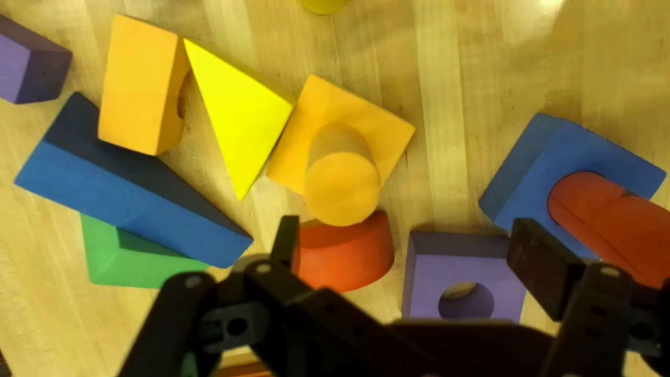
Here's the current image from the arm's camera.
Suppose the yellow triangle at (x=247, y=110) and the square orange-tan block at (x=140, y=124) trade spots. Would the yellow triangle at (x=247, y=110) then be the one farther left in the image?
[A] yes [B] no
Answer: A
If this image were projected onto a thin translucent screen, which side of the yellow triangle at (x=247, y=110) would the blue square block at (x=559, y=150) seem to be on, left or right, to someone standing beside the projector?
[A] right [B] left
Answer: A
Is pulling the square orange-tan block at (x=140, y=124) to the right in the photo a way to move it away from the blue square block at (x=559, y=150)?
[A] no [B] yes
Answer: A
